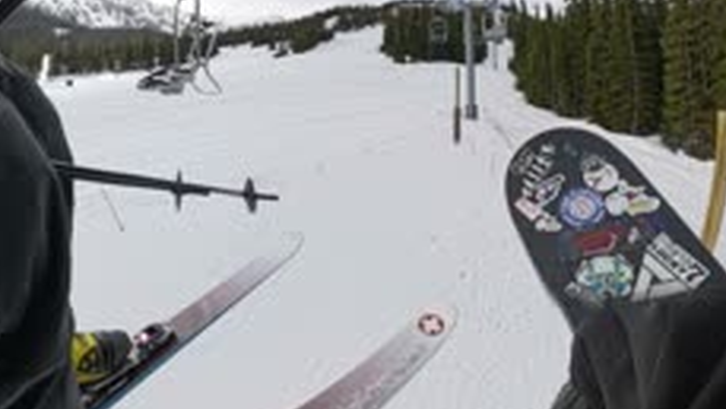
depth from camera for point (103, 369)
Answer: Approx. 1.81 metres.
How far is the ski pole near (166, 185) away from point (7, 248)?
Answer: Approx. 1.10 metres.
What's the distance to the snowboard from the camera position?
Answer: Approx. 1.83 metres.
Would point (7, 248) be more than 1.6 metres from the camera in this shot? Return a boolean.
Answer: False
